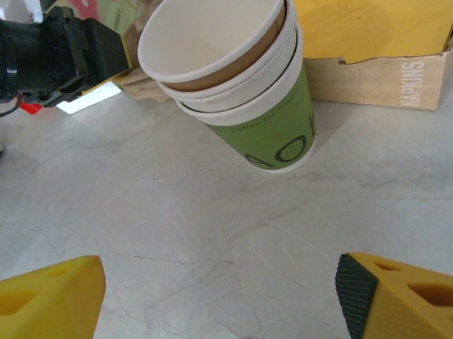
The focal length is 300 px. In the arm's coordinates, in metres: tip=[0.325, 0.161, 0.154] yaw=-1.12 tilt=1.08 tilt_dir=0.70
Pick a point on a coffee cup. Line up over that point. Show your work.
Coffee cup: at (235, 71)
Going straight down, the gripper lands at: (311, 311)
Gap right in the picture: about 0.006 m (as if seen from straight overhead; perspective puts the point's pixel left of the landing spot)
Gap up in the picture: about 0.093 m
Picture right, in the arm's axes = (cos(yaw), sin(yaw)) = (cos(-1.12), sin(-1.12)) = (0.436, -0.900)
Picture up, in the arm's axes = (-sin(yaw), cos(yaw)) = (0.900, 0.436)
Move = gap right * picture right + gap up * picture up = 0.006 * (0.436, -0.900) + 0.093 * (0.900, 0.436) = (0.086, 0.035) m
Goal = tip + move = (0.325, 0.161) + (0.086, 0.035) = (0.411, 0.196) m
Distance to move = sqrt(0.086^2 + 0.035^2) = 0.093 m
Lined up before moving (within 0.02 m)? 0.093 >= 0.02, so no
